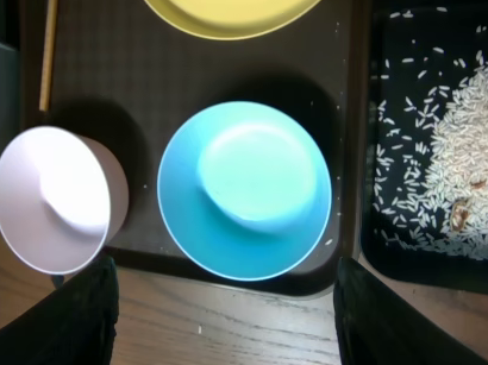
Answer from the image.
Query: Would the test x > width / 2 evaluate to true for the black tray at column 142, row 74?
Result: No.
Query: If the camera pans steadily, which direction, right or left, makes the black tray at column 142, row 74 drop out of view soonest?
Result: Right.
